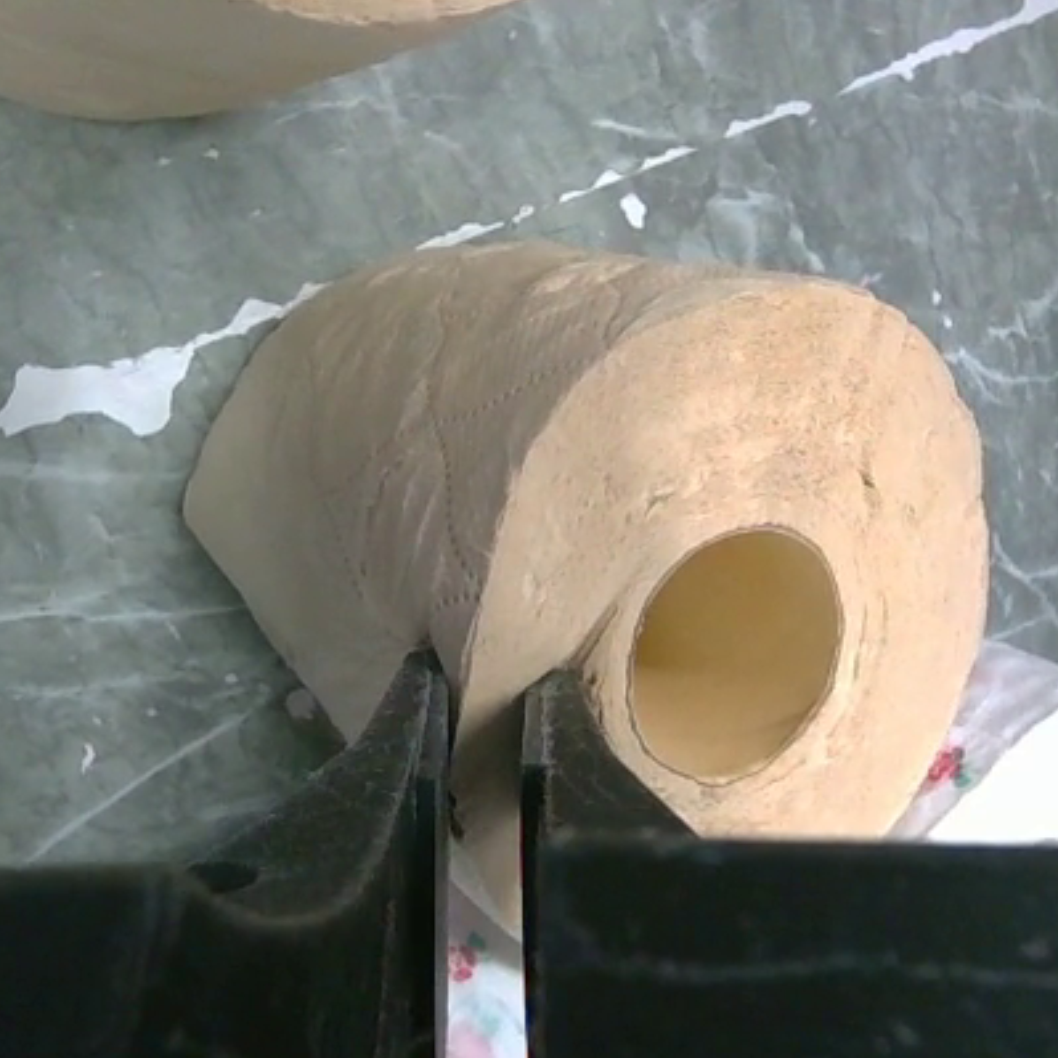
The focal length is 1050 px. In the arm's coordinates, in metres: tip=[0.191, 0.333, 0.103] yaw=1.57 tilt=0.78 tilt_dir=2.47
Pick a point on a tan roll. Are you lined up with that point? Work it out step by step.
Tan roll: at (688, 483)
Going straight down, the gripper lands at: (299, 521)
Gap right in the image ~ 0.021 m
Gap up in the image ~ 0.027 m
Image right, in the arm's axes = (cos(yaw), sin(yaw)) = (cos(1.57), sin(1.57)) = (0.001, 1.000)
Image up, in the arm's axes = (-sin(yaw), cos(yaw)) = (-1.000, 0.001)
Move = gap right * image right + gap up * image up = 0.021 * (0.001, 1.000) + 0.027 * (-1.000, 0.001) = (-0.027, 0.021) m
New position = tip + move = (0.191, 0.333) + (-0.027, 0.021) = (0.164, 0.354) m
Distance to move = sqrt((-0.027)**2 + 0.021**2) = 0.034 m
Lined up (within 0.02 m)? 0.034 >= 0.02, so no
